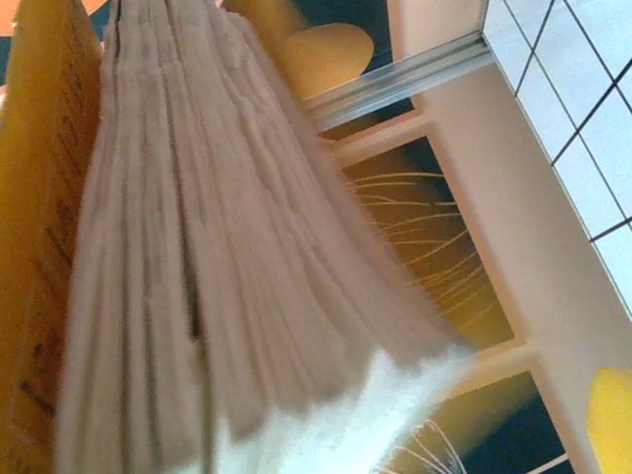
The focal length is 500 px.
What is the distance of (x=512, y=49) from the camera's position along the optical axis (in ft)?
1.83

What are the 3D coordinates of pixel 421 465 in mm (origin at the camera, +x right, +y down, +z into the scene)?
(134, 289, 631)

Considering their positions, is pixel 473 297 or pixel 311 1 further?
pixel 473 297

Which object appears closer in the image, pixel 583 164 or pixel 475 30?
pixel 583 164

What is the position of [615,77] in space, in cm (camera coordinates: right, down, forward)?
(24.2, -12.9, 38.4)

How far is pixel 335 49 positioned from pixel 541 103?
266 mm

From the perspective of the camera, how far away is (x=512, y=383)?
0.62 metres

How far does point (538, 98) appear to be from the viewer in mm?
543

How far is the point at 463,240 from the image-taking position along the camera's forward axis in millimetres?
672

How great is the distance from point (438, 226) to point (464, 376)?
20.2cm

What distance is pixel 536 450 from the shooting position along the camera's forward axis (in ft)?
1.98

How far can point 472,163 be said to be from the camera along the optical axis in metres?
0.69

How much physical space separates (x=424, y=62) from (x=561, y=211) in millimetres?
285

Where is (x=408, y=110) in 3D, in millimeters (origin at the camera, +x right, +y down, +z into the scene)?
(138, -188, 728)

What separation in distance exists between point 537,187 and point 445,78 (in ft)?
0.68

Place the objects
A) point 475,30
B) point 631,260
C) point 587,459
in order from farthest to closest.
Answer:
point 475,30, point 587,459, point 631,260

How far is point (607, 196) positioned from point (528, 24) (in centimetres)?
19.3

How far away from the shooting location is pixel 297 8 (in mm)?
543

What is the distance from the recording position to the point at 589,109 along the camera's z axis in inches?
17.45

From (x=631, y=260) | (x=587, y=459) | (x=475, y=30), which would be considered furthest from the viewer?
(x=475, y=30)

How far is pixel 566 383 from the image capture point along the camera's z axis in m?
0.61

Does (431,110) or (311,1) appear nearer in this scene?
(311,1)

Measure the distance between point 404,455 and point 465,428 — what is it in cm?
8.6
